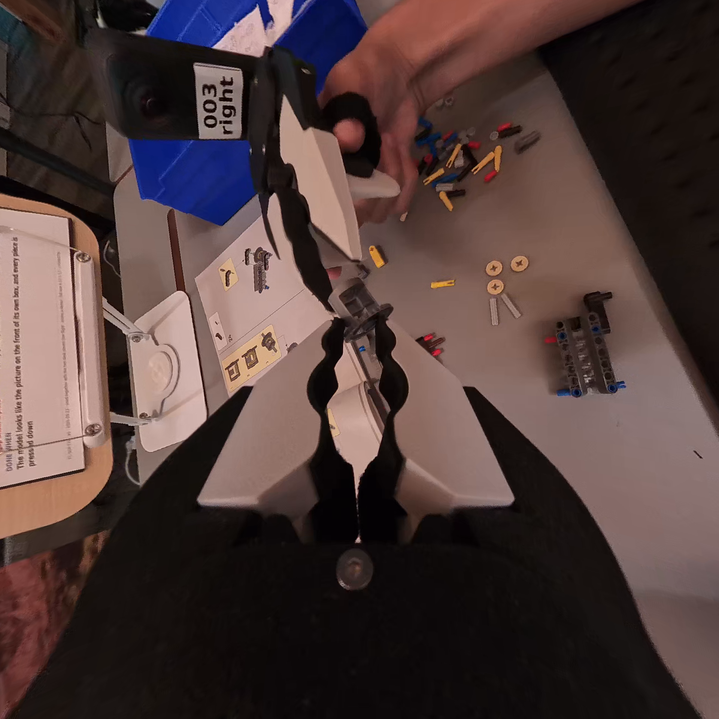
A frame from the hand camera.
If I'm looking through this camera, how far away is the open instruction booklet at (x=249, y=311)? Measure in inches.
approx. 15.4 inches
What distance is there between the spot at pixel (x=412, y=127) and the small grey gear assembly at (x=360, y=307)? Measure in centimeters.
approx. 18.0 centimeters
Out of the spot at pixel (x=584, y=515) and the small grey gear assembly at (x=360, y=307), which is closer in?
the spot at pixel (x=584, y=515)
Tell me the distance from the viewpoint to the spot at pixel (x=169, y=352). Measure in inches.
approx. 18.2 inches
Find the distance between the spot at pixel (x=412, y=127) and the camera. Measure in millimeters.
approx. 229 millimeters
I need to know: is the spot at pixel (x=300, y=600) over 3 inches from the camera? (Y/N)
N
